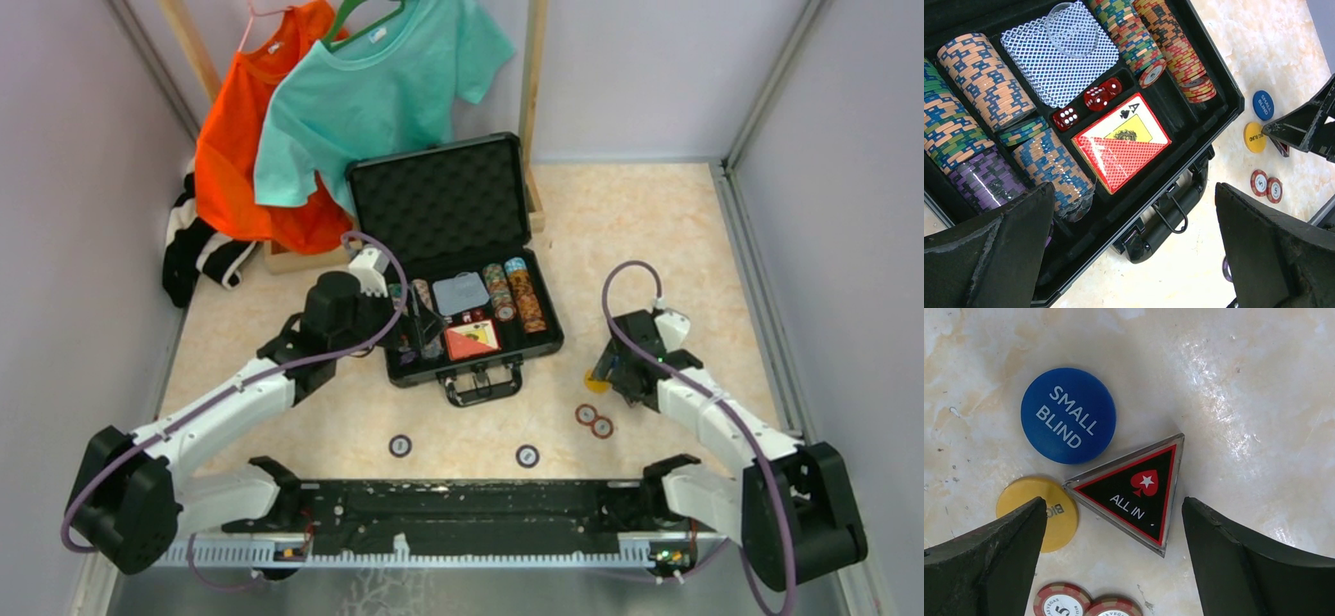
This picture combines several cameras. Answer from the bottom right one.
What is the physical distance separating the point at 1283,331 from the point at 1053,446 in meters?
0.123

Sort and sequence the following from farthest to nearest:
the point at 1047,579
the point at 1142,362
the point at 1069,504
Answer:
the point at 1047,579, the point at 1069,504, the point at 1142,362

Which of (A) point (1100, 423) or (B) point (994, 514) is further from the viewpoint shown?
(B) point (994, 514)

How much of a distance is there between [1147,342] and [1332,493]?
0.416ft

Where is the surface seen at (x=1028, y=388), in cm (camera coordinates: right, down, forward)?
(-5.0, -3.7, 13.7)

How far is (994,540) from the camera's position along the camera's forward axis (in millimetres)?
87

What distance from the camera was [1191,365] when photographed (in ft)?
0.439

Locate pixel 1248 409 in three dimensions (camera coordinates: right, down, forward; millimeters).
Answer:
(59, -26, 139)

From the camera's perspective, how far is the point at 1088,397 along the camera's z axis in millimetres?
136

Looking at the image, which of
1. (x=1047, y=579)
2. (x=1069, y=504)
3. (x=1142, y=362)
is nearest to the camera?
(x=1142, y=362)

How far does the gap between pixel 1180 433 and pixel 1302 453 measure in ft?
0.212

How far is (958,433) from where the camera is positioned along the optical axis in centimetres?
14.8

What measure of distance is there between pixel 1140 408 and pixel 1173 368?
25 mm

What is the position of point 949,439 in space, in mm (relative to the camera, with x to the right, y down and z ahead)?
(-99, -13, 149)

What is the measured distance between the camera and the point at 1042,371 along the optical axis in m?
0.137

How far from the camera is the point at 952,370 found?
0.453 ft

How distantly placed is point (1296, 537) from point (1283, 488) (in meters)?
0.032

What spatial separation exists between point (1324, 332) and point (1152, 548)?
5.35 inches

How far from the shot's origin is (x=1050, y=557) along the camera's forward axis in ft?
0.559

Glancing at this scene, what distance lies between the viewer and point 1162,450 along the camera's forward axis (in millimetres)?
141

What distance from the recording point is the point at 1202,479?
151mm

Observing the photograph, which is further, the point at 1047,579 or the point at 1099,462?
the point at 1047,579

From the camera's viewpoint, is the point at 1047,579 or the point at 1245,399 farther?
the point at 1047,579
